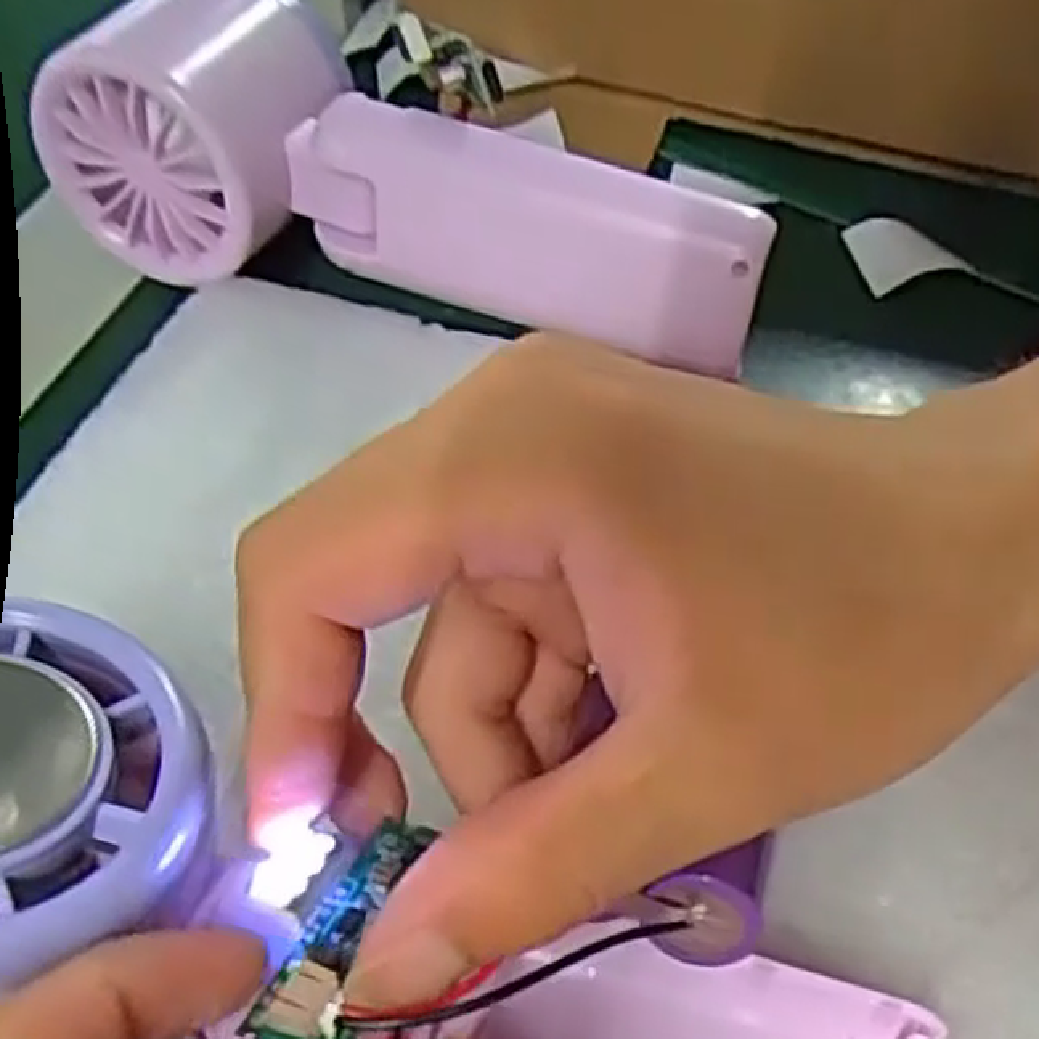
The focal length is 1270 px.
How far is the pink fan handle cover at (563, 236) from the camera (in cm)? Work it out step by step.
Endpoints: (287, 158), (755, 304)
Actual size ≈ 11.2 cm
Size in pixels = √((755 - 287)² + (304 - 158)²) = 490 px
Distance = focal length · actual size / size in pixels = 1270 · 11.2 / 490 = 29.0 cm
